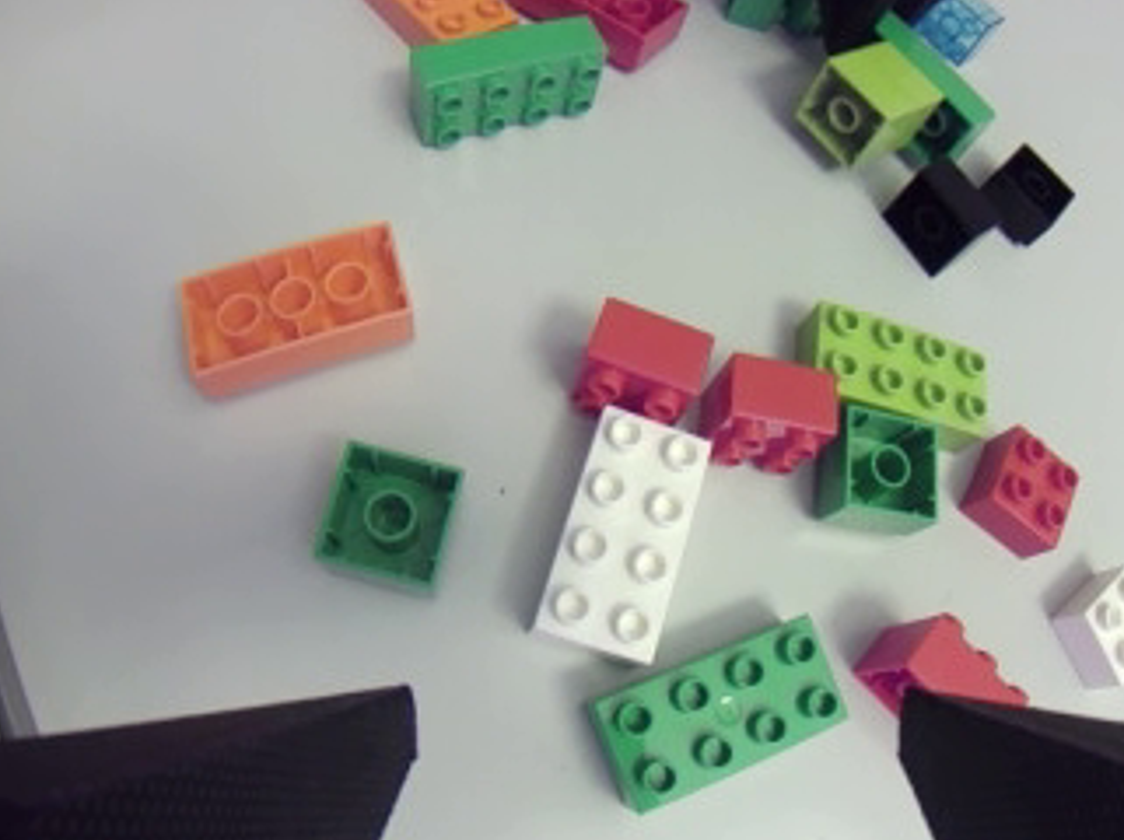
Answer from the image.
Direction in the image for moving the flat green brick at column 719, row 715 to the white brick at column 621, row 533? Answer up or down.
up

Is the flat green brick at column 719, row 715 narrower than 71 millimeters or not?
Yes.

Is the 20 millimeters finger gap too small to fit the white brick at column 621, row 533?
Yes.

